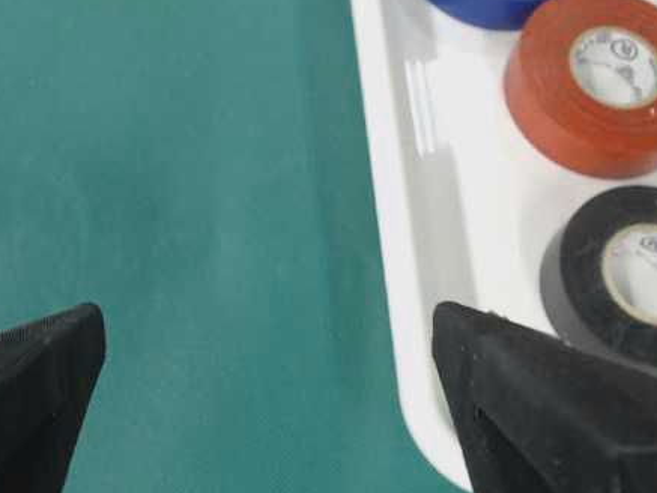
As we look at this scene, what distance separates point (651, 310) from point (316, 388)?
4.64 inches

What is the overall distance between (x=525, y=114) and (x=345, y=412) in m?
0.129

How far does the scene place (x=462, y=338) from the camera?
0.138 metres

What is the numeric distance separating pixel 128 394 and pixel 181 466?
28 millimetres

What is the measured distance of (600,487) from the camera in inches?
3.62

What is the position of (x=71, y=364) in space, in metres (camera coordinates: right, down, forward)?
(-0.036, 0.017, 0.135)

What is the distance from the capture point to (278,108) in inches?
13.94

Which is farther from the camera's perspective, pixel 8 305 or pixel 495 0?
pixel 495 0

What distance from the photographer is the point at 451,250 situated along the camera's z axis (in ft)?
1.112

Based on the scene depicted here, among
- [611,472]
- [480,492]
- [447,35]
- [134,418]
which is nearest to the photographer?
[611,472]

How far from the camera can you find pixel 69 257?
12.47 inches

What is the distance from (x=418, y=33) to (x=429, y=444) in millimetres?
172

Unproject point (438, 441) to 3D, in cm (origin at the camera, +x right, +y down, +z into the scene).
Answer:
(3.0, 5.4, 26.9)

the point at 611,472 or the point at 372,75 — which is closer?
the point at 611,472

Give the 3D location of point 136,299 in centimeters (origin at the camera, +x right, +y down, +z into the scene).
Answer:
(-6.2, 1.7, 31.4)

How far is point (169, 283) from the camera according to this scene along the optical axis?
319 millimetres

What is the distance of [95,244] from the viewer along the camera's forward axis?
320 millimetres

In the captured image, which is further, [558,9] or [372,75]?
[558,9]

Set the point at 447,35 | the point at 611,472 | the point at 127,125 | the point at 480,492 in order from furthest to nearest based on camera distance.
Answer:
the point at 447,35 → the point at 127,125 → the point at 480,492 → the point at 611,472

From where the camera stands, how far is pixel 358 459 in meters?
0.303

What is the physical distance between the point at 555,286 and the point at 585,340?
2.0cm

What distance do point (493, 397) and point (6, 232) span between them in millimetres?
231

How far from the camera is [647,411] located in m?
0.100
